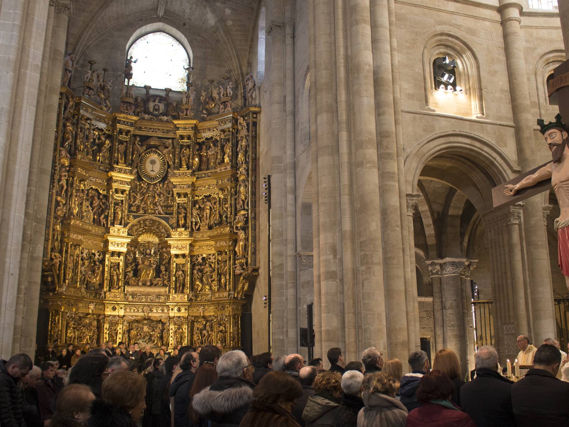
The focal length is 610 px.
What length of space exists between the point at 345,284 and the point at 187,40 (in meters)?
17.8

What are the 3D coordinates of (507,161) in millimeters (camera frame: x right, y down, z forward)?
(5988, -1404, 16142)

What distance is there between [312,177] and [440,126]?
3648 millimetres

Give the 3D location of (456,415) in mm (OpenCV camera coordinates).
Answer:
(983, 1152, 3443)

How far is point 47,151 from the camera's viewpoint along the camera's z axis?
51.8 ft

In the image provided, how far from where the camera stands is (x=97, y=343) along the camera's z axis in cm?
2242

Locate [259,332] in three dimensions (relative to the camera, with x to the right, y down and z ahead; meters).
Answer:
(-0.90, 4.26, 21.84)

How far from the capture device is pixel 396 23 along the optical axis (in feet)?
53.6

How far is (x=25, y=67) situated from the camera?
11.7 meters

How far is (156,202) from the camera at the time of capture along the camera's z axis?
24.6 m

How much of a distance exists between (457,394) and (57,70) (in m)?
14.8

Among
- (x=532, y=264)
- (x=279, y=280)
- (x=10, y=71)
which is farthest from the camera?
(x=279, y=280)

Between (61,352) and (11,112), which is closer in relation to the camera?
(11,112)

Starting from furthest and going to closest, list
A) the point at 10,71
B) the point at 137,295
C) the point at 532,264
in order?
the point at 137,295, the point at 532,264, the point at 10,71

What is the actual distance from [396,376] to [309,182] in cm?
1400

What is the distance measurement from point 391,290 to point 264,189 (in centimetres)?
935

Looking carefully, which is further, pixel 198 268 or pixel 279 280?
pixel 198 268

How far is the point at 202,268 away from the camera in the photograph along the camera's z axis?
24.1m

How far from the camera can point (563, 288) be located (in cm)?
2308

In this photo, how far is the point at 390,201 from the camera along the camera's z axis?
1380 centimetres

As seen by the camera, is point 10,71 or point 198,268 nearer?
point 10,71

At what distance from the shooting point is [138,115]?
82.2 ft

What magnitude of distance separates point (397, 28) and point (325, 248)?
651cm
